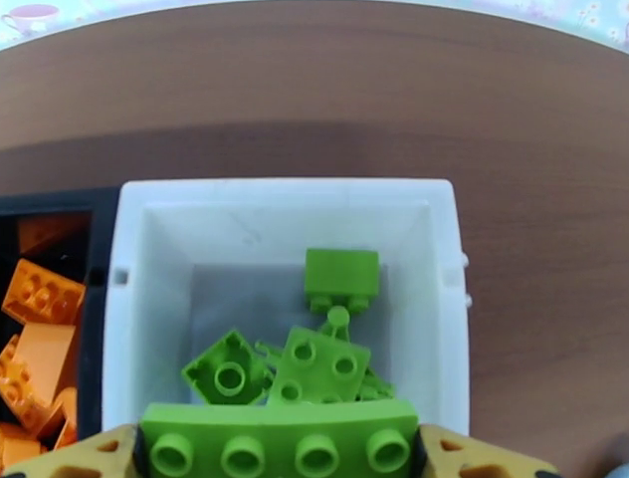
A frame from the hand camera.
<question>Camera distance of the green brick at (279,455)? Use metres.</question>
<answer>About 0.077m.</answer>
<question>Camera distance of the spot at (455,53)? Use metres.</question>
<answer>About 0.261m.</answer>
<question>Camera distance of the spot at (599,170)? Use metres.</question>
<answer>About 0.237m.</answer>
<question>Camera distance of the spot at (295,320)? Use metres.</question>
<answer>About 0.201m.</answer>
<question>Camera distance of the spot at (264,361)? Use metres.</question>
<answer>About 0.169m.</answer>
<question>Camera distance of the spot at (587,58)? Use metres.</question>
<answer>About 0.272m.</answer>
